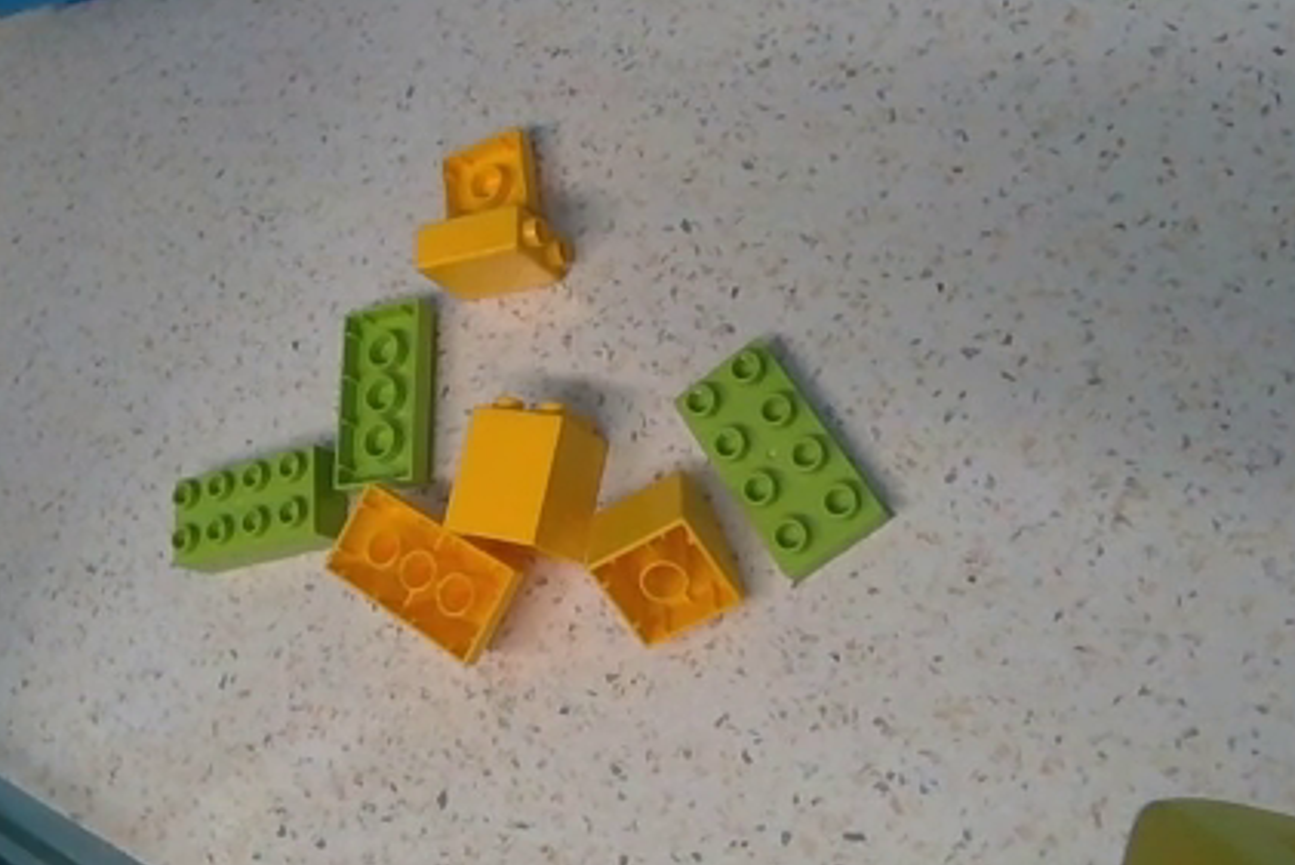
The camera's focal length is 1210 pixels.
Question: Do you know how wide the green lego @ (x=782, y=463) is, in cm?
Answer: About 3 centimetres.

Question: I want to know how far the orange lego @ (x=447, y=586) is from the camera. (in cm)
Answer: About 36 centimetres.

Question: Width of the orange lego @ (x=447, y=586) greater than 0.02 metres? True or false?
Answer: True.

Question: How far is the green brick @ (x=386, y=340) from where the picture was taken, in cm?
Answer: About 42 centimetres.

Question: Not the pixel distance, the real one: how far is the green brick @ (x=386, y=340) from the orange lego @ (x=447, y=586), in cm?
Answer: About 10 centimetres.

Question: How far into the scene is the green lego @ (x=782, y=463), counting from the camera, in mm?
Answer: About 332 millimetres.

